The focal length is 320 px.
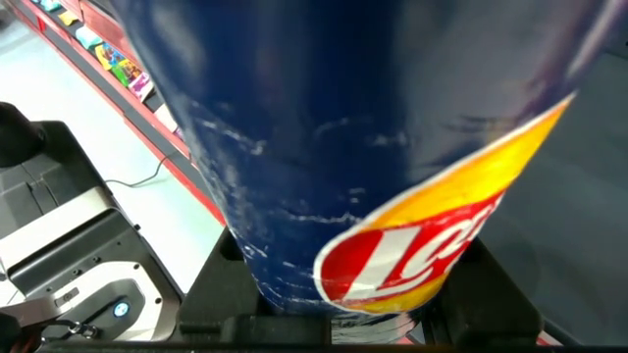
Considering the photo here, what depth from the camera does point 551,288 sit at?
0.209m

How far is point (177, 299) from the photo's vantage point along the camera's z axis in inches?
15.58

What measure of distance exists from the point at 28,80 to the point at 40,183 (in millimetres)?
2024

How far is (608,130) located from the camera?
274 millimetres

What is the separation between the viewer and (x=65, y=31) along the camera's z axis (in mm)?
1251

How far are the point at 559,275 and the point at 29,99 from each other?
8.062 feet

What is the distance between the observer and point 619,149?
264 millimetres

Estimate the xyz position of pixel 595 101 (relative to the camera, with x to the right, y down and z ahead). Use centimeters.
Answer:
(26.2, -6.9, 29.4)

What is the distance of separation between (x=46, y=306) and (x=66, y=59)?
6.792 feet

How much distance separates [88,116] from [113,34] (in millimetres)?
1497

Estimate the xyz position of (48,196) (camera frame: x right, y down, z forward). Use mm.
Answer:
(-371, 28, 453)

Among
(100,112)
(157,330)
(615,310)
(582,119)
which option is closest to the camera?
(615,310)

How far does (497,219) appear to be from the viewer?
240mm

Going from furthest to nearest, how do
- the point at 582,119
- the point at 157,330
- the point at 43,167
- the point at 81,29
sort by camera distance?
the point at 81,29, the point at 43,167, the point at 157,330, the point at 582,119

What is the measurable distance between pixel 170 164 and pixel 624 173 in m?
1.399

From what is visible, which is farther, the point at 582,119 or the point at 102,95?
the point at 102,95

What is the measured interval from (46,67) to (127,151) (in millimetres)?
987

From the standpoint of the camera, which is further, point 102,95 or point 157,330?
point 102,95

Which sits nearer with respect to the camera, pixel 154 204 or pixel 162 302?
pixel 162 302

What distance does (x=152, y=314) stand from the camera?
38.1 cm

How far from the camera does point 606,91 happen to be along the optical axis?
0.980ft

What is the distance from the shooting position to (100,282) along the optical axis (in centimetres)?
39.9

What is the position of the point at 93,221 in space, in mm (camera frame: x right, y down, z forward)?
(-304, 63, 448)
